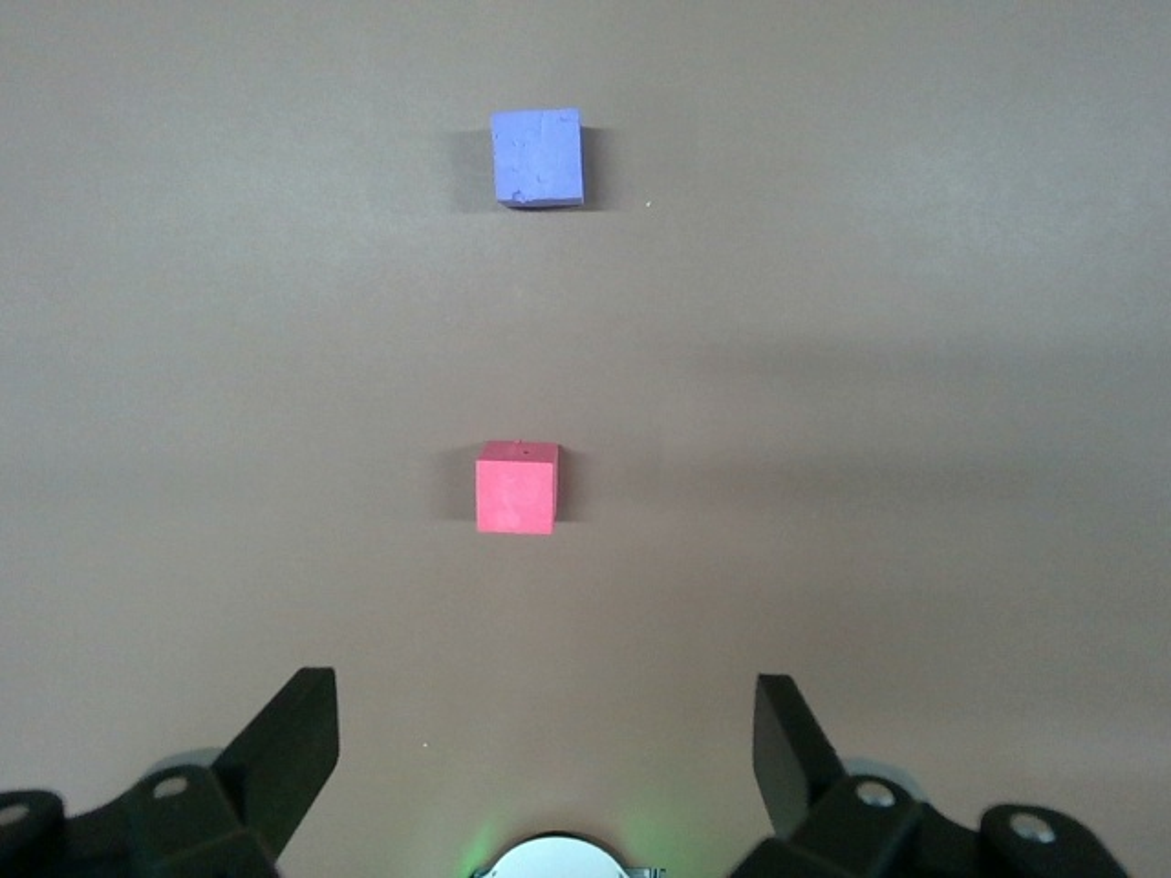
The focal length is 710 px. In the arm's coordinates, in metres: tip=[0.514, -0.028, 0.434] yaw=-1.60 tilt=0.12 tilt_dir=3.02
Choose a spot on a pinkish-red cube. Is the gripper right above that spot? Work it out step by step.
Pinkish-red cube: pixel (515, 471)
Spot straight below the gripper: (584, 413)
Error right in the image ≈ -0.054 m
Error up in the image ≈ -0.036 m
Image right, in the arm's axes = (cos(yaw), sin(yaw)) = (cos(-1.60), sin(-1.60)) = (-0.029, -1.000)
Image up, in the arm's axes = (-sin(yaw), cos(yaw)) = (1.000, -0.029)
Move = error right · image right + error up · image up = -0.054 · (-0.029, -1.000) + (-0.036) · (1.000, -0.029) = (-0.034, 0.055) m
Target = tip + move = (0.514, -0.028) + (-0.034, 0.055) = (0.480, 0.027) m
Length of the move = √((-0.034)² + 0.055²) = 0.065 m
Lined up (within 0.02 m)? 0.065 ≥ 0.02, so no
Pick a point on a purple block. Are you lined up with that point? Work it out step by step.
Purple block: pixel (535, 141)
Spot straight below the gripper: (584, 413)
Error right in the image ≈ -0.030 m
Error up in the image ≈ 0.200 m
Image right, in the arm's axes = (cos(yaw), sin(yaw)) = (cos(-1.60), sin(-1.60)) = (-0.029, -1.000)
Image up, in the arm's axes = (-sin(yaw), cos(yaw)) = (1.000, -0.029)
Move = error right · image right + error up · image up = -0.030 · (-0.029, -1.000) + 0.200 · (1.000, -0.029) = (0.201, 0.024) m
Target = tip + move = (0.514, -0.028) + (0.201, 0.024) = (0.715, -0.004) m
Length of the move = √(0.201² + 0.024²) = 0.202 m
Lined up (within 0.02 m)? 0.202 ≥ 0.02, so no
